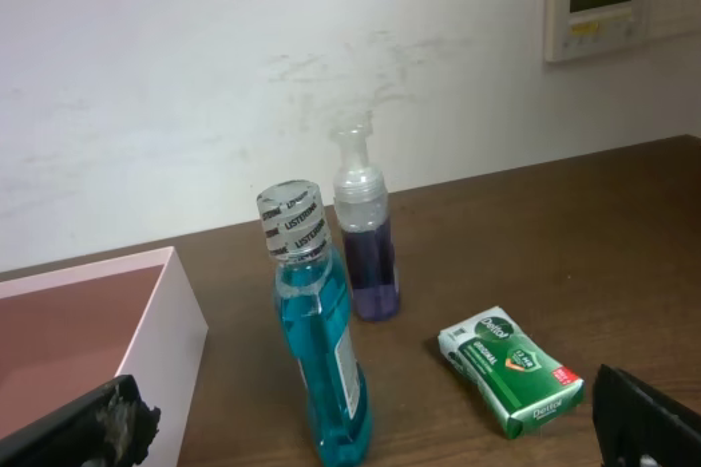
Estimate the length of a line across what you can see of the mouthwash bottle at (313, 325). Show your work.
Physical size ~ 3.5 cm
Opposite edges: (282, 332), (349, 319)
Size in pixels = sqrt((349 - 282)**2 + (332 - 319)**2) = 68 px
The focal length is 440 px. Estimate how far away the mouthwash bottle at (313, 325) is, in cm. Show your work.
Distance from the camera = focal length * physical size / size in pixels = 440 * 3.5 / 68 = 22.6 cm
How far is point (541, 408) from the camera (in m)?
0.257
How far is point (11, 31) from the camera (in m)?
0.499
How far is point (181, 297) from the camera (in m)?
0.370
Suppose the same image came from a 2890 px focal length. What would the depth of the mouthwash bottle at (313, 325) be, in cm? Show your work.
Distance from the camera = focal length * physical size / size in pixels = 2890 * 3.5 / 68 = 148.8 cm
